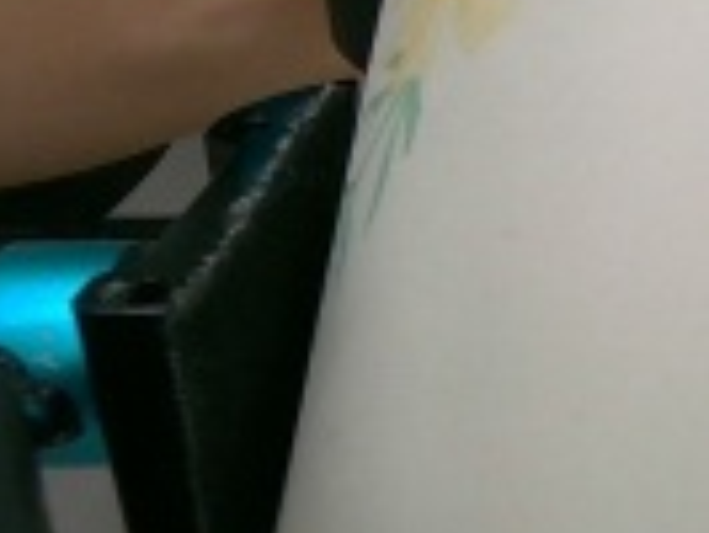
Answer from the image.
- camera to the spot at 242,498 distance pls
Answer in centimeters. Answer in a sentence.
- From the viewpoint of this photo, the spot at 242,498 is 8.6 cm away.
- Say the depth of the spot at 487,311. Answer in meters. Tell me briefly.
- The depth of the spot at 487,311 is 0.072 m.
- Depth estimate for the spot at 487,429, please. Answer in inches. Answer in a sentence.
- The camera sees the spot at 487,429 at a depth of 2.7 in.
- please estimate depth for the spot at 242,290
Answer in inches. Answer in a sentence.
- The camera sees the spot at 242,290 at a depth of 3.4 in.
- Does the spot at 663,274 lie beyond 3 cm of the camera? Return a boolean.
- True
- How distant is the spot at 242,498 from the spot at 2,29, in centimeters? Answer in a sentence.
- The distance from the spot at 2,29 to the spot at 242,498 is 32.0 cm.
